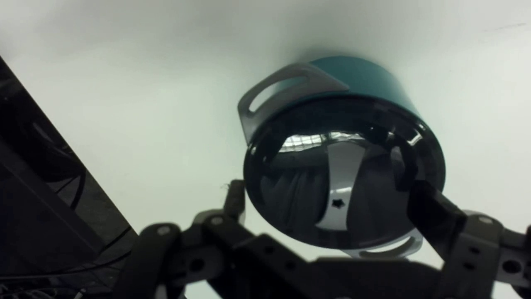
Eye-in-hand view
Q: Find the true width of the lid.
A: 0.112 m
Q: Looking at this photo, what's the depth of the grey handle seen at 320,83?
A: 0.153 m
